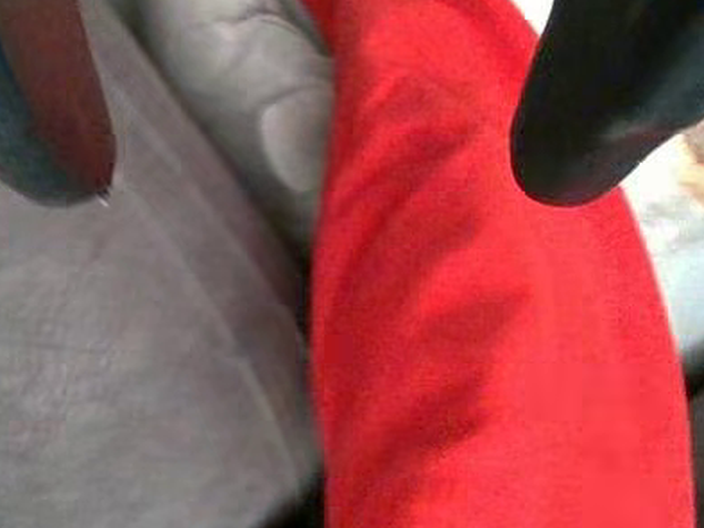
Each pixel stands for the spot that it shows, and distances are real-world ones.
**Kindly provide the distance between the point at (274, 360) and the point at (289, 170). Use a full sentence.**
The actual distance between the point at (274, 360) and the point at (289, 170) is close to 13.5 centimeters.

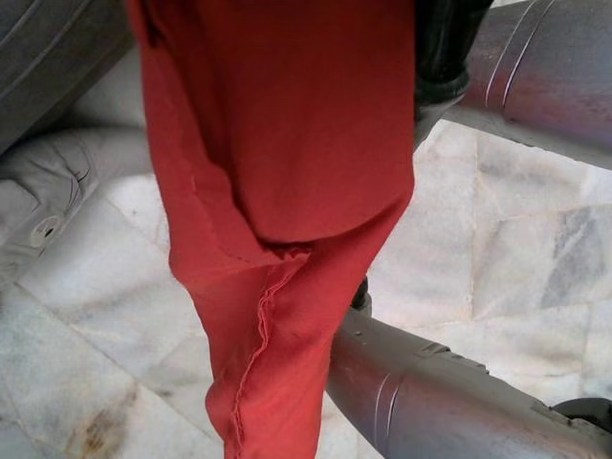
**Kindly provide the distance between the point at (144, 382) and the point at (24, 332). Use a full sentence.**
The actual distance between the point at (144, 382) and the point at (24, 332) is close to 26.8 centimeters.

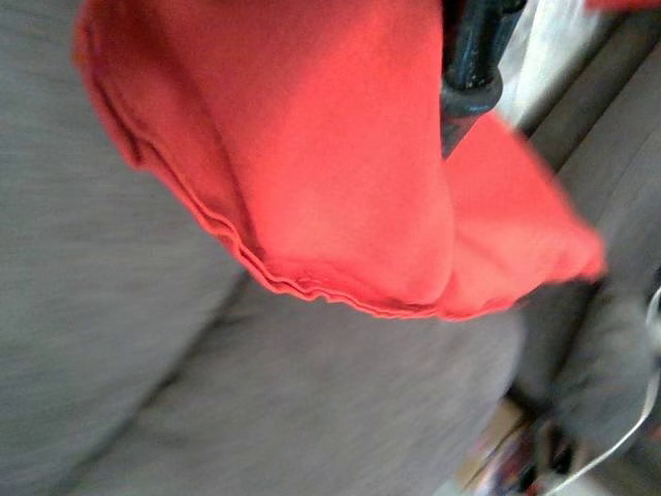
**Kindly provide the distance between the point at (115, 216) and the point at (507, 362). Use a full sentence.**
The actual distance between the point at (115, 216) and the point at (507, 362) is close to 33.0 centimeters.

